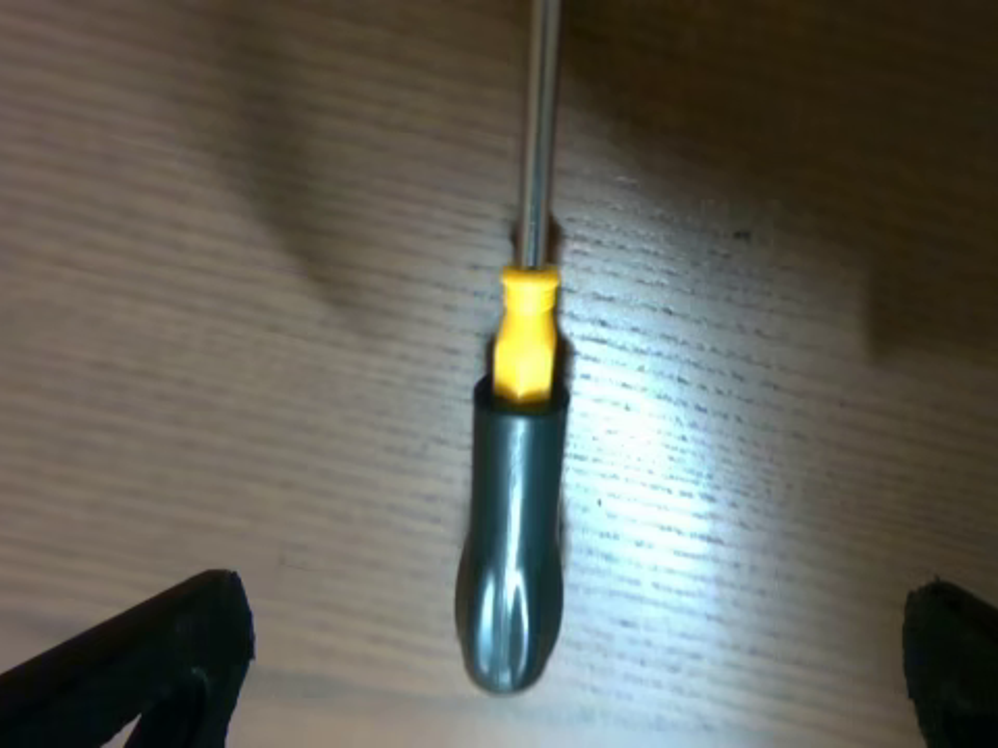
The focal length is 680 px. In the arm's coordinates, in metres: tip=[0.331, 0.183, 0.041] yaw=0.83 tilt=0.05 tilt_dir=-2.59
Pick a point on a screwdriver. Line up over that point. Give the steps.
Screwdriver: at (512, 582)
Going straight down, the gripper lands at: (586, 435)
Error right in the image ~ -0.014 m
Error up in the image ~ -0.025 m
Image right, in the arm's axes = (cos(yaw), sin(yaw)) = (cos(0.83), sin(0.83)) = (0.675, 0.738)
Image up, in the arm's axes = (-sin(yaw), cos(yaw)) = (-0.738, 0.675)
Move = error right * image right + error up * image up = -0.014 * (0.675, 0.738) + (-0.025) * (-0.738, 0.675) = (0.009, -0.027) m
Target = tip + move = (0.331, 0.183) + (0.009, -0.027) = (0.340, 0.156) m
Distance to move = sqrt(0.009**2 + (-0.027)**2) = 0.028 m
Lined up to begin with (within 0.02 m)? 0.028 >= 0.02, so no
